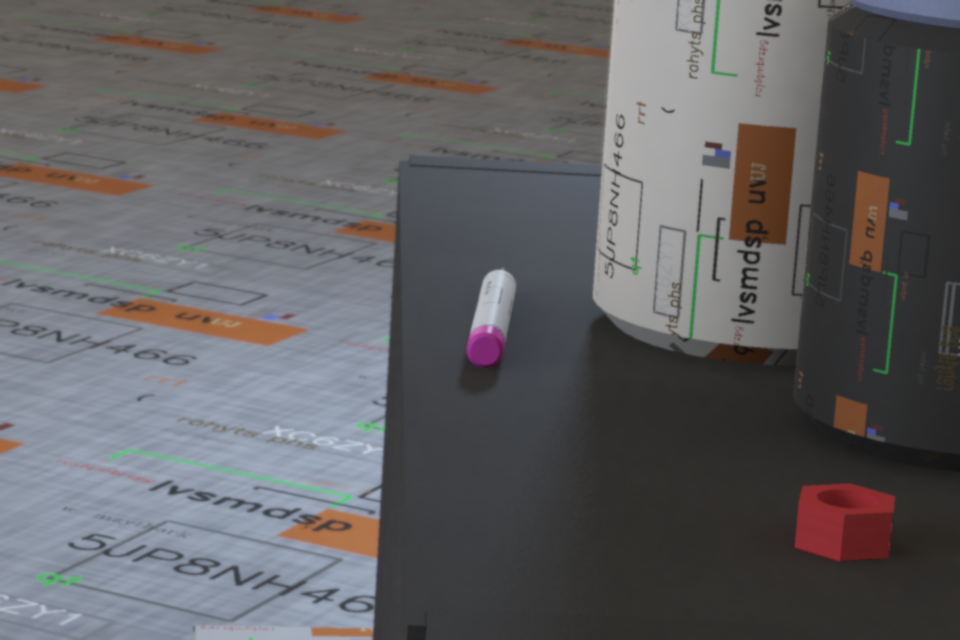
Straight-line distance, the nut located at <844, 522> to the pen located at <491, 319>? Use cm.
16.6
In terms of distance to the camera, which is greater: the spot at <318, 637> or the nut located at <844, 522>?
spot at <318, 637>
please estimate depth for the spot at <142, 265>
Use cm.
183.7
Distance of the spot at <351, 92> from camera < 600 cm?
Yes
